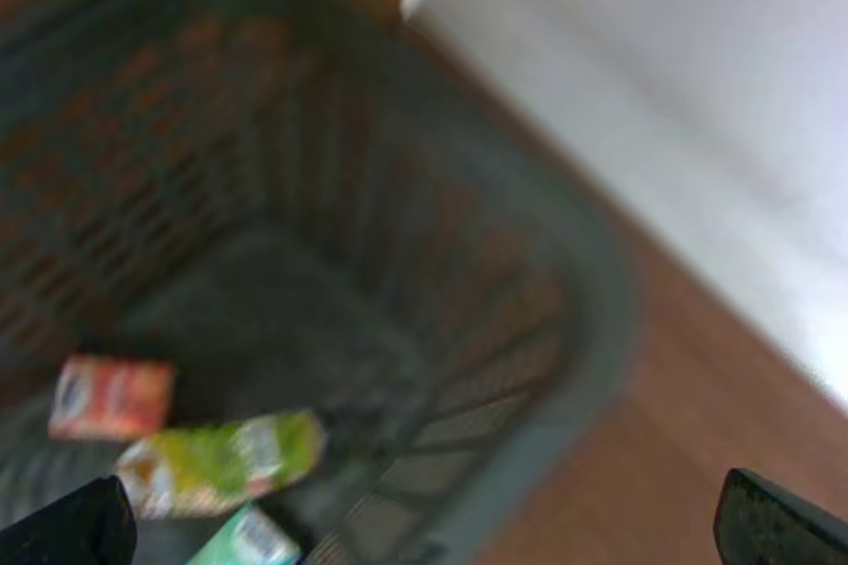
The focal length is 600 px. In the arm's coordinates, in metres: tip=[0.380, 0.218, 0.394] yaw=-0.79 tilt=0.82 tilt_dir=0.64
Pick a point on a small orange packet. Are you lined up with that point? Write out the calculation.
Small orange packet: pixel (112, 394)
Where the gripper would land if lowered straight down: (351, 512)
Error right in the image ~ -0.176 m
Error up in the image ~ 0.077 m
Image right, in the arm's axes = (cos(yaw), sin(yaw)) = (cos(-0.79), sin(-0.79)) = (0.704, -0.710)
Image up, in the arm's axes = (-sin(yaw), cos(yaw)) = (0.710, 0.704)
Move = error right * image right + error up * image up = -0.176 * (0.704, -0.710) + 0.077 * (0.710, 0.704) = (-0.069, 0.179) m
Goal = tip + move = (0.380, 0.218) + (-0.069, 0.179) = (0.311, 0.397) m
Distance to move = sqrt((-0.069)**2 + 0.179**2) = 0.192 m
Lined up (within 0.02 m)? 0.192 >= 0.02, so no
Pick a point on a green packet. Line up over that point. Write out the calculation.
Green packet: pixel (190, 470)
Where the gripper would land if lowered straight down: (351, 512)
Error right in the image ~ -0.112 m
Error up in the image ~ 0.025 m
Image right, in the arm's axes = (cos(yaw), sin(yaw)) = (cos(-0.79), sin(-0.79)) = (0.704, -0.710)
Image up, in the arm's axes = (-sin(yaw), cos(yaw)) = (0.710, 0.704)
Move = error right * image right + error up * image up = -0.112 * (0.704, -0.710) + 0.025 * (0.710, 0.704) = (-0.061, 0.097) m
Goal = tip + move = (0.380, 0.218) + (-0.061, 0.097) = (0.319, 0.315) m
Distance to move = sqrt((-0.061)**2 + 0.097**2) = 0.115 m
Lined up before the move (within 0.02 m)? 0.115 >= 0.02, so no
